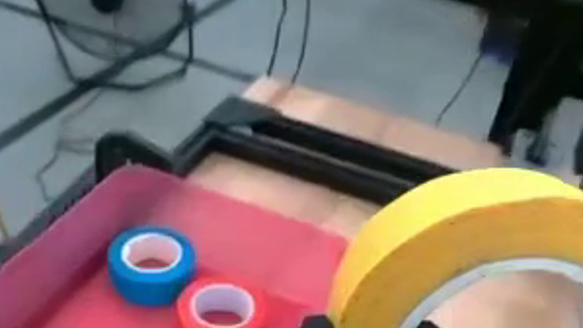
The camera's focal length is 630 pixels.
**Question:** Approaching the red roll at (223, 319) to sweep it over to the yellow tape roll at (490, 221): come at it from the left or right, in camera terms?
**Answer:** left

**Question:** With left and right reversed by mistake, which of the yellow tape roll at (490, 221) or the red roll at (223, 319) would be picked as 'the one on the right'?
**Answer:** the red roll

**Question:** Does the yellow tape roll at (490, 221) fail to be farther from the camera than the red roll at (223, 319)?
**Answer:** yes

